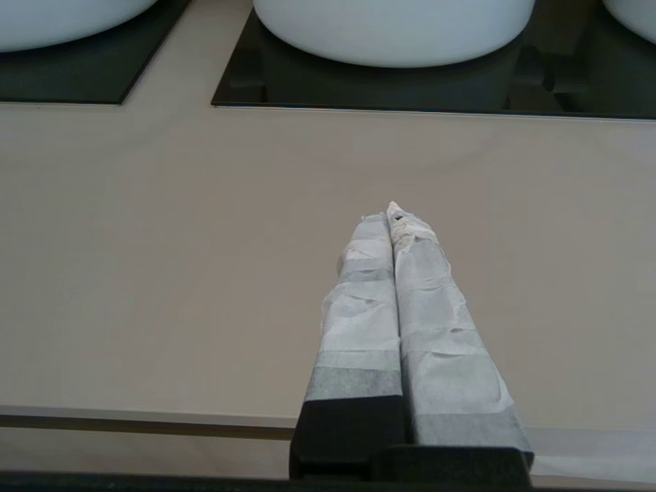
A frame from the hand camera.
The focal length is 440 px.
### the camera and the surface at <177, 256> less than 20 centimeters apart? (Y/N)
N.

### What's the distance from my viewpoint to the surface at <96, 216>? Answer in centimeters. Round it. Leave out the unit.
32

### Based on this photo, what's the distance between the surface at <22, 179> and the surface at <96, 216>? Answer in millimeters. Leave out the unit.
80

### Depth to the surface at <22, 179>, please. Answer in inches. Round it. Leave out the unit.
14

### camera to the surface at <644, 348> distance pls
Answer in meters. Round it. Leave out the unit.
0.23

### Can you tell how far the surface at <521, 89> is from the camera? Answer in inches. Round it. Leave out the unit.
15

